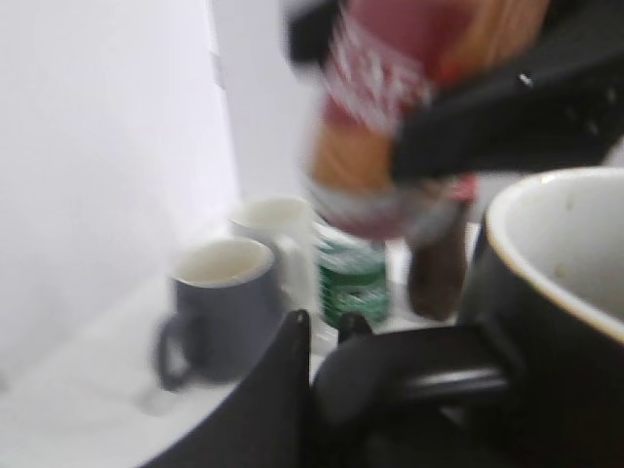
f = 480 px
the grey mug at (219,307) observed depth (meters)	0.346
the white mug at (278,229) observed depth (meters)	0.424
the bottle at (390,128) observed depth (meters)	0.137
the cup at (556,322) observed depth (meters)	0.063
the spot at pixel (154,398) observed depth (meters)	0.361
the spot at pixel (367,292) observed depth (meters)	0.369
